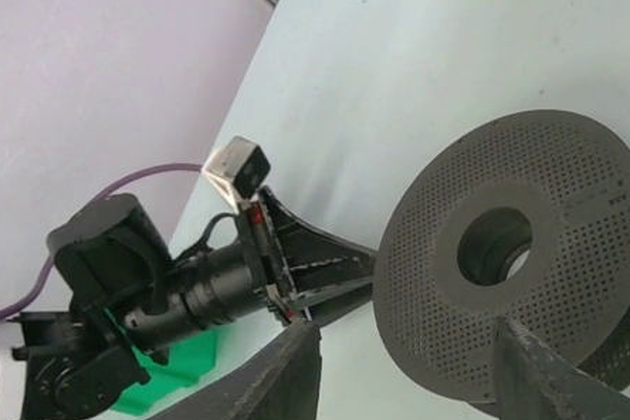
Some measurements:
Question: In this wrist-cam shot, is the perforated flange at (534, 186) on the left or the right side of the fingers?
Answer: Right.

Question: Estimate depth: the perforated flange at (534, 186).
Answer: 385mm.

